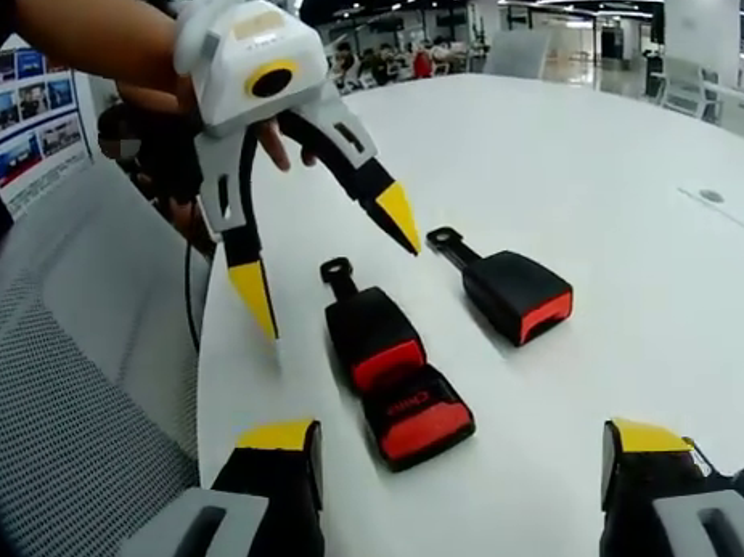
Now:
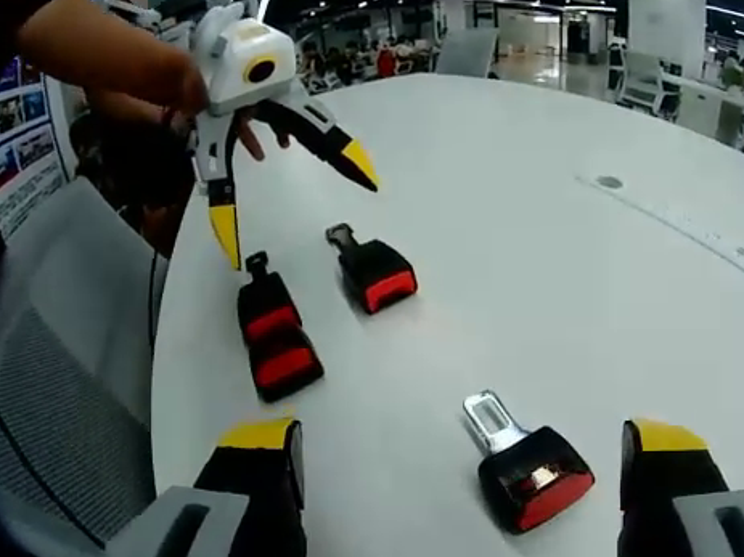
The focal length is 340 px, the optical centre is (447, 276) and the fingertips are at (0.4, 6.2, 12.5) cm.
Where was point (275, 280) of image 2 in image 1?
[374, 295]
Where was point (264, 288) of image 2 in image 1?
[361, 304]
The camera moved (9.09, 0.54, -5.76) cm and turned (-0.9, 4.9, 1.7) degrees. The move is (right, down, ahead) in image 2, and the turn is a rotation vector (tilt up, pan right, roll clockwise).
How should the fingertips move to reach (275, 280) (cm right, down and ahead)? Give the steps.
In image 1: (374, 295)
Lens distortion: too large to triangulate
Depth ≈ 28.6 cm
Right of the camera ≈ -15.8 cm
Down from the camera ≈ 0.3 cm
Offset = (right, down, depth) − fingertips = (-15.8, 0.3, 28.6) − (0.4, 6.2, 12.5) = (-16.2, -5.9, 16.1) cm
Would closing now pinch that exact spot? no
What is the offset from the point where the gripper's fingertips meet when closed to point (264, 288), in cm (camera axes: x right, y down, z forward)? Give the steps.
In image 1: (361, 304)
Lens distortion: too large to triangulate
Depth ≈ 27.8 cm
Right of the camera ≈ -16.6 cm
Down from the camera ≈ 1.1 cm
Offset = (right, down, depth) − fingertips = (-16.6, 1.1, 27.8) − (0.4, 6.2, 12.5) = (-17.0, -5.1, 15.3) cm
Would closing now pinch that exact spot? no
